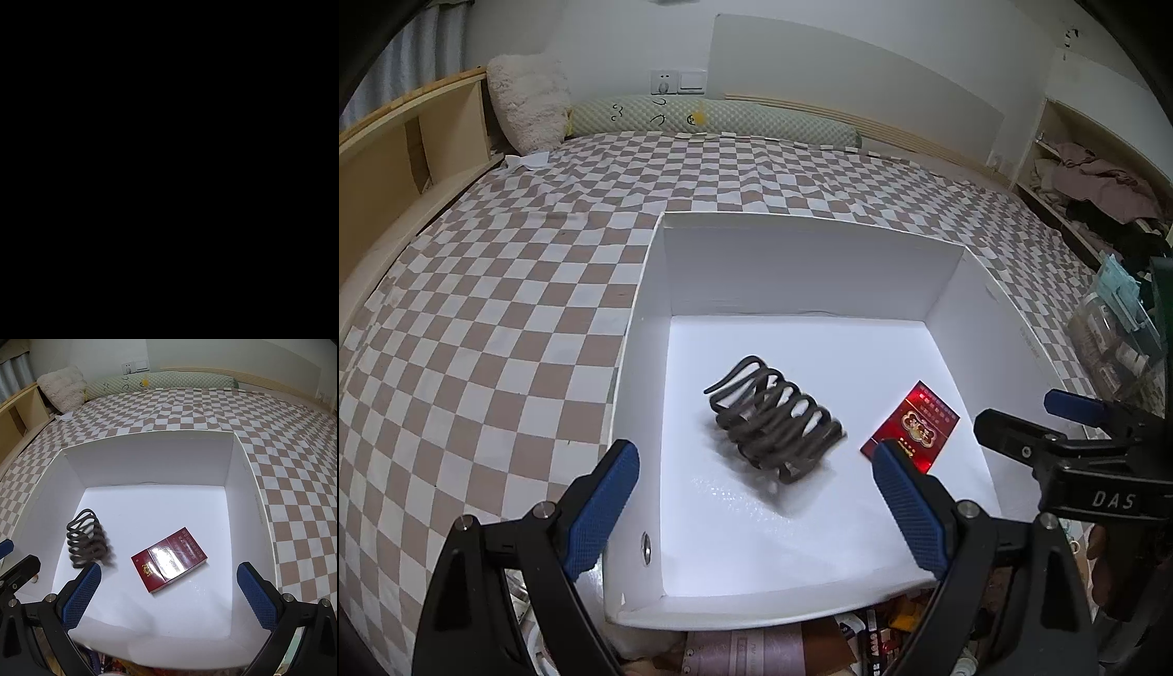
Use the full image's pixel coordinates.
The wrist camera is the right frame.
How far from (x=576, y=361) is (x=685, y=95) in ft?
3.07

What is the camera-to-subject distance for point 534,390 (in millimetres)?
240

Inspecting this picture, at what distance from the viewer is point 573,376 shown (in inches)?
10.16

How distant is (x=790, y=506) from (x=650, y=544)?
0.10 metres

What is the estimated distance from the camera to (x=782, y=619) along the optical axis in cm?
7.9

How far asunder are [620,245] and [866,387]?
13.37 inches

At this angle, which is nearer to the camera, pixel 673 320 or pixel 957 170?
pixel 673 320

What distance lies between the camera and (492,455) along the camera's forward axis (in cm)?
19.2

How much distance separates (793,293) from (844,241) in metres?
0.07

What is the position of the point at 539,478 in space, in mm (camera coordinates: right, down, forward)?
(-165, 94, 195)

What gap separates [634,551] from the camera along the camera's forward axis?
0.13 metres

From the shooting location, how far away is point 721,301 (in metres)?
0.31

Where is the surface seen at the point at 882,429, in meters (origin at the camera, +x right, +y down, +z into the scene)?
(0.101, 0.057, 0.235)

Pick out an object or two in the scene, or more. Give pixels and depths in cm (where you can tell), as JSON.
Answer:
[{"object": "fluffy pillow", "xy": [530, 99]}, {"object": "brown-and-white checkered bedspread", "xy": [522, 292], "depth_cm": 30.5}, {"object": "open white box", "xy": [809, 270], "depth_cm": 28.8}, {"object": "long green bolster", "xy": [715, 117], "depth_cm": 71.2}, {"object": "red cigarette pack", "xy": [913, 432], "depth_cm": 23.6}]

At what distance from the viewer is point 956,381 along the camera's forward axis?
301mm

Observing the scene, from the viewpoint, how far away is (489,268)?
0.31 metres

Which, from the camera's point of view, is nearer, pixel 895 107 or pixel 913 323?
pixel 913 323

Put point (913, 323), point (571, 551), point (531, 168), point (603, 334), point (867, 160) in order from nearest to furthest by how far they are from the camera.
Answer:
point (571, 551)
point (603, 334)
point (913, 323)
point (531, 168)
point (867, 160)
